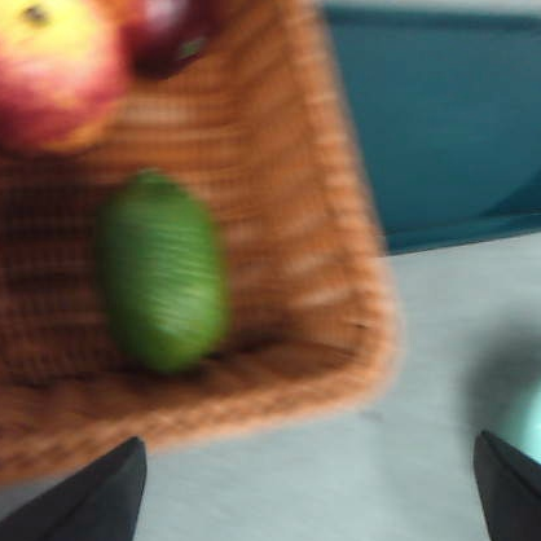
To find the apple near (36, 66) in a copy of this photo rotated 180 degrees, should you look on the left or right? Right
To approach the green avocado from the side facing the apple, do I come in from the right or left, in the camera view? Left
